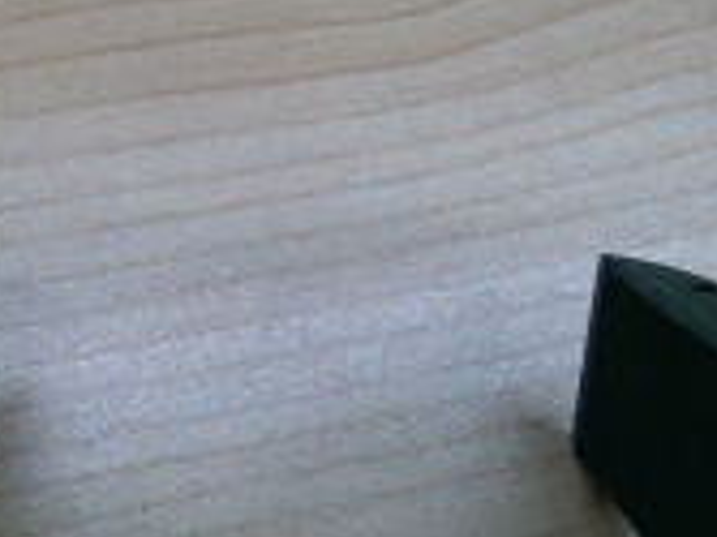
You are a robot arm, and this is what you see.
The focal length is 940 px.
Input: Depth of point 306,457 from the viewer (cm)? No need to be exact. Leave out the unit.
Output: 11
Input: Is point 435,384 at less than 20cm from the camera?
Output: Yes.
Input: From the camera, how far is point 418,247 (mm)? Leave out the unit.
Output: 126
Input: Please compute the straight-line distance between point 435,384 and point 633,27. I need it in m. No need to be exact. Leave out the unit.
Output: 0.07
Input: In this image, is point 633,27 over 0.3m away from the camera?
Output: No.
